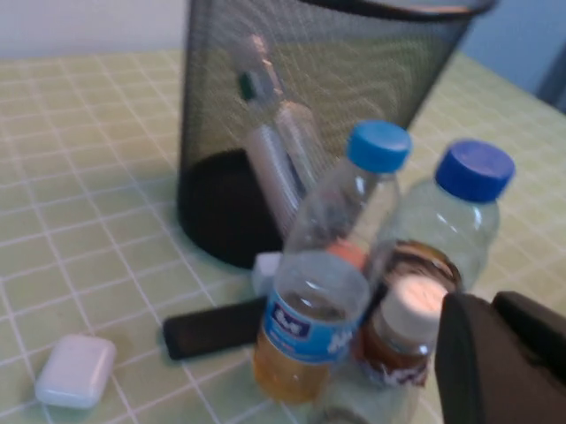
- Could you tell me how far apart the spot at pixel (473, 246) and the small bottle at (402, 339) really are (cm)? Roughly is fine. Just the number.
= 7
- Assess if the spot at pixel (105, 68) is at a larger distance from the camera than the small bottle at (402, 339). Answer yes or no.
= Yes
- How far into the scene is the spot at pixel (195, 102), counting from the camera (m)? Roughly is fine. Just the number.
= 0.42
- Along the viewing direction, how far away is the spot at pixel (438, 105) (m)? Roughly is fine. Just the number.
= 0.72
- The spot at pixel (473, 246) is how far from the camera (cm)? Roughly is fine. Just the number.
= 31
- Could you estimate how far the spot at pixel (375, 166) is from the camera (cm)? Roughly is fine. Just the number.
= 26
